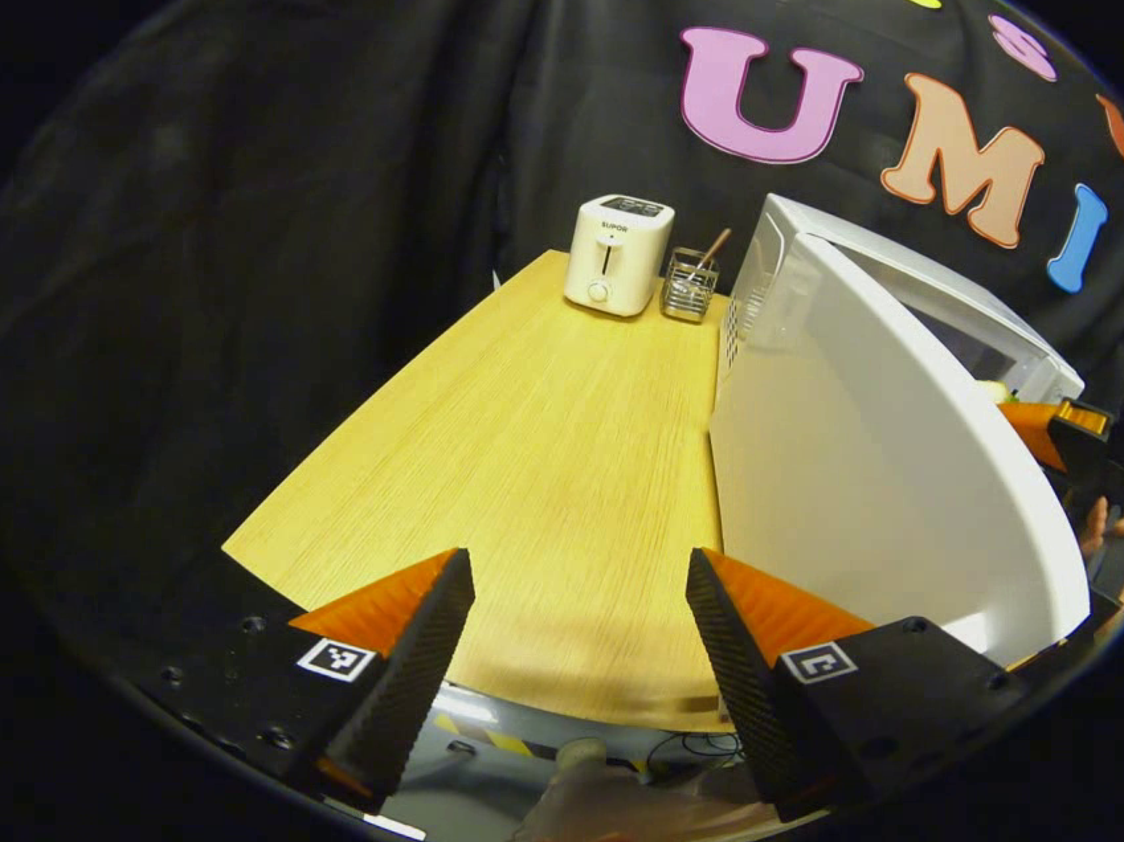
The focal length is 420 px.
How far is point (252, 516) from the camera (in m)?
0.247
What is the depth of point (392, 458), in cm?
33.7
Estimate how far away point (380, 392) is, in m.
0.400
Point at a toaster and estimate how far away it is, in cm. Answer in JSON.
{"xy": [620, 256], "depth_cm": 56.5}
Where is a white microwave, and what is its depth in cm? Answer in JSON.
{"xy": [797, 276], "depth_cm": 28.8}
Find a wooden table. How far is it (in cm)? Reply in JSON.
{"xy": [534, 450], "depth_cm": 38.1}
